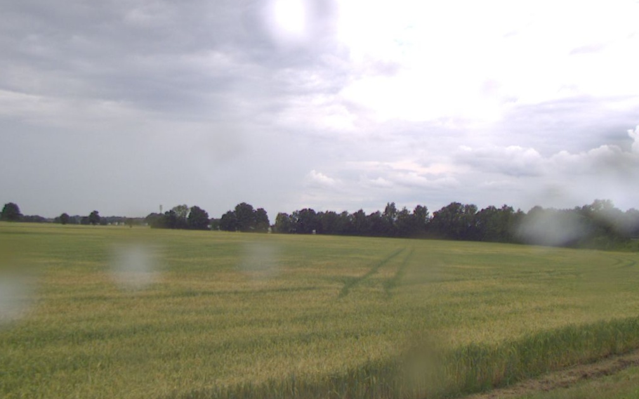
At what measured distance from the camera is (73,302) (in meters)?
16.5

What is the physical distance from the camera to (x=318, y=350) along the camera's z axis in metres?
10.1

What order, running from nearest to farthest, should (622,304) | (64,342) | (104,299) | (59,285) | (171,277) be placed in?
(64,342) → (104,299) → (622,304) → (59,285) → (171,277)

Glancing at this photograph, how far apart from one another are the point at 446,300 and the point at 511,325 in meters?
6.20

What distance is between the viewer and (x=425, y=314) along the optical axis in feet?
52.0

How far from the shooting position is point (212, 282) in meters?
24.5

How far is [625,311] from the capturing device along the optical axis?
55.6 feet

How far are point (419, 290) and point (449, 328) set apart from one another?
11997 millimetres

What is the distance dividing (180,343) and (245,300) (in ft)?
28.2

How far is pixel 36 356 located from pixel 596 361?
1025cm

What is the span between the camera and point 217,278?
27986 millimetres

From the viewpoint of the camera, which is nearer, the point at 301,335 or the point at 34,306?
the point at 301,335

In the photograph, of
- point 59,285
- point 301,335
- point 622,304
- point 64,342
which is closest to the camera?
point 64,342

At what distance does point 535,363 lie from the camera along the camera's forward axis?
1118 cm

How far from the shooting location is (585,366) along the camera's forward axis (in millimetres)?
11367

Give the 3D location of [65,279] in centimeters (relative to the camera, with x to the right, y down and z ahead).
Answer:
(-1028, 310, 2483)

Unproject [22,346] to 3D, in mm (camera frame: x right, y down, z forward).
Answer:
(-4734, 2254, 9695)

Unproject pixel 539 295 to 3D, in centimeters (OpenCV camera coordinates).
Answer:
(789, 334, 2288)

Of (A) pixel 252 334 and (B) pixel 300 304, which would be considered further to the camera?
(B) pixel 300 304

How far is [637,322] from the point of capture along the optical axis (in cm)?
1482

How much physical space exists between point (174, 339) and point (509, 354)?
18.8ft

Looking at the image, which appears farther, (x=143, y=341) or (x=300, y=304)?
(x=300, y=304)

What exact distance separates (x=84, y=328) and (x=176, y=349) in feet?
9.37
